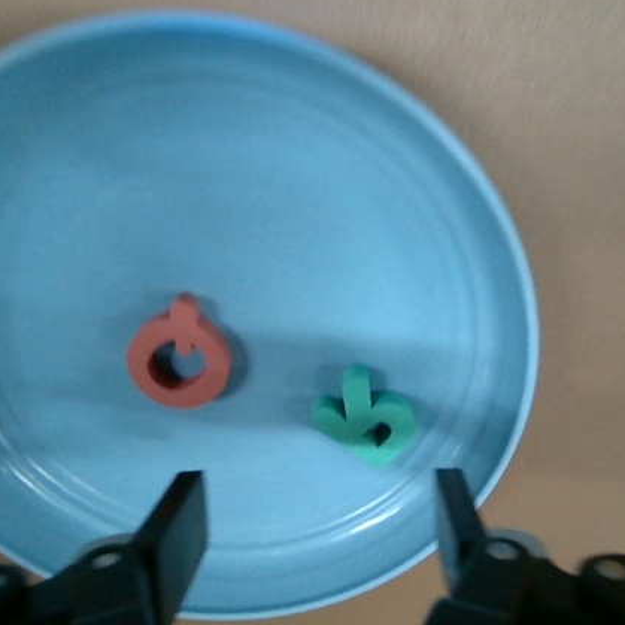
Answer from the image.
To grab the blue plate at (14, 115), do I steer left or right?
Answer: Left.
